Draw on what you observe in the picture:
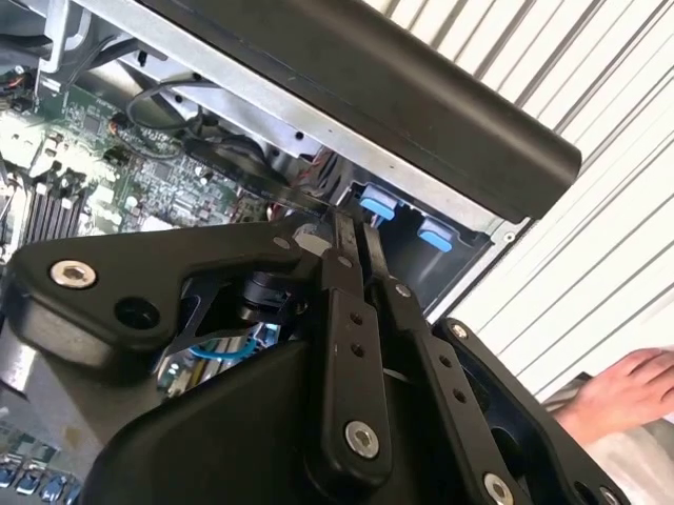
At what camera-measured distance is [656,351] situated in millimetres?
560

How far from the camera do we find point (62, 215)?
355 mm

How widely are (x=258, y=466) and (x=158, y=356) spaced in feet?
0.080

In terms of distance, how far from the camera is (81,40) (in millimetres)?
177

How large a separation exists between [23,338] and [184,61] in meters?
0.119

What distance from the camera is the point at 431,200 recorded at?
17.3 centimetres

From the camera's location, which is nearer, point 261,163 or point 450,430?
point 450,430

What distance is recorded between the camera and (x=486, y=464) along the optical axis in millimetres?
71

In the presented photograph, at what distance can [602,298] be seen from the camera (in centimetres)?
39.9

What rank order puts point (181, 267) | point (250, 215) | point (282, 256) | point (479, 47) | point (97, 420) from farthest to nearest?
1. point (250, 215)
2. point (479, 47)
3. point (282, 256)
4. point (181, 267)
5. point (97, 420)

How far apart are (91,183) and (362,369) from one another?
341mm

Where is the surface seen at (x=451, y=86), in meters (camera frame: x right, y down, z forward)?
(0.043, -0.061, 0.153)

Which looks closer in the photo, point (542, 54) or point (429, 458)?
point (429, 458)

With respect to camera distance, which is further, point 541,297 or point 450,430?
point 541,297

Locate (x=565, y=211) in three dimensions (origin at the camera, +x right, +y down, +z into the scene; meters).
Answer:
(0.196, -0.033, 0.354)

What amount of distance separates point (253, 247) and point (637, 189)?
359 millimetres

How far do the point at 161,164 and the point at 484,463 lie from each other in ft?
1.052

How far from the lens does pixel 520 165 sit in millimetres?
164

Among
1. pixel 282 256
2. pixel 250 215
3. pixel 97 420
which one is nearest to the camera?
pixel 97 420

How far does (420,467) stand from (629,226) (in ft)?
1.231

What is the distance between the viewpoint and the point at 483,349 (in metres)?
0.114

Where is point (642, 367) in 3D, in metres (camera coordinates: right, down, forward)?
(0.423, 0.161, 0.568)

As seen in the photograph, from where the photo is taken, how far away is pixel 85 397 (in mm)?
64
